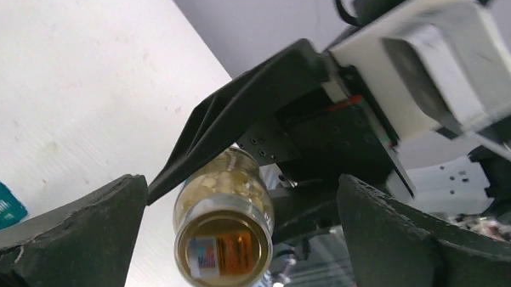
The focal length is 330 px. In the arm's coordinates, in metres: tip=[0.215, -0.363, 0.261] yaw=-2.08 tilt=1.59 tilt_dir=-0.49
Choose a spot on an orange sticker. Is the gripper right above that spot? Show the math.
Orange sticker: at (234, 246)
Going straight down, the gripper lands at: (229, 186)
Offset right in the image ≈ 0.001 m
Offset up in the image ≈ -0.029 m
Image right, in the arm's axes = (cos(yaw), sin(yaw)) = (cos(-2.08), sin(-2.08)) = (-0.487, -0.873)
Image up, in the arm's axes = (-sin(yaw), cos(yaw)) = (0.873, -0.487)
Move = offset right × image right + offset up × image up = 0.001 × (-0.487, -0.873) + (-0.029) × (0.873, -0.487) = (-0.026, 0.013) m
Goal = tip + move = (0.215, -0.363) + (-0.026, 0.013) = (0.189, -0.350) m
Length of the move = √((-0.026)² + 0.013²) = 0.029 m
Lined up (within 0.02 m)? 0.029 ≥ 0.02, so no
